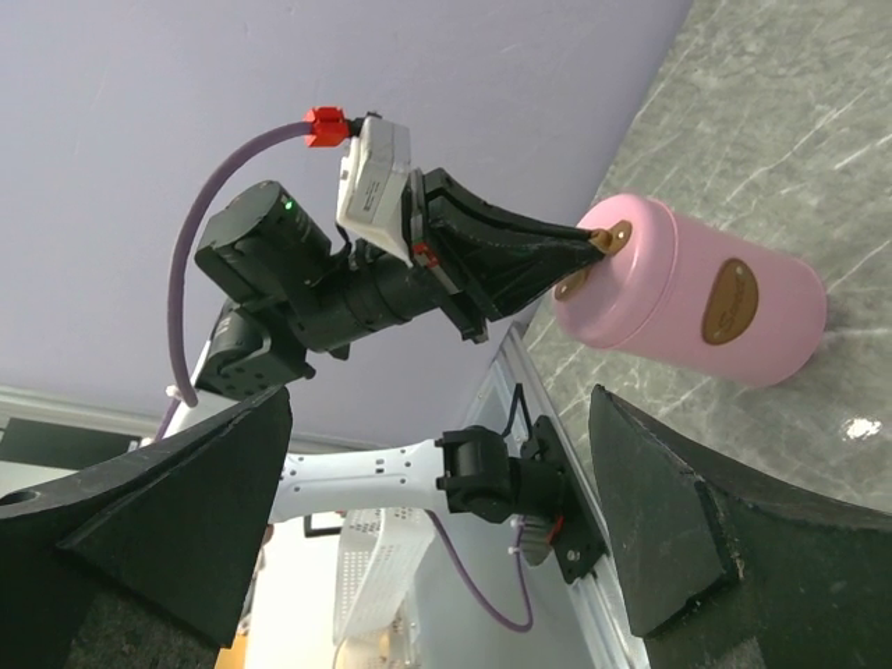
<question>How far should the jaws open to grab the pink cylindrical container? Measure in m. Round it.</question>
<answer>About 0.09m across.</answer>
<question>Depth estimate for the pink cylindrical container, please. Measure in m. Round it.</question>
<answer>Looks like 0.34m.</answer>
